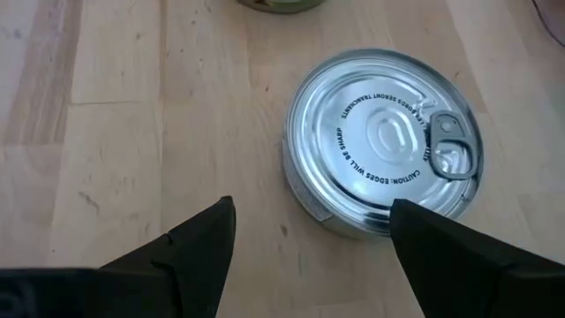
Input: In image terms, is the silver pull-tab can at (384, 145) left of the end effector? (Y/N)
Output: N.
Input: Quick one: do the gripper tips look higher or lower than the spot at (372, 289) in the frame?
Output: Higher.
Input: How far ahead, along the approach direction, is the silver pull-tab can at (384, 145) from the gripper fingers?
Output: Approx. 12 millimeters.
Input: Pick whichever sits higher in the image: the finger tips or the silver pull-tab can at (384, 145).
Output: The silver pull-tab can at (384, 145).
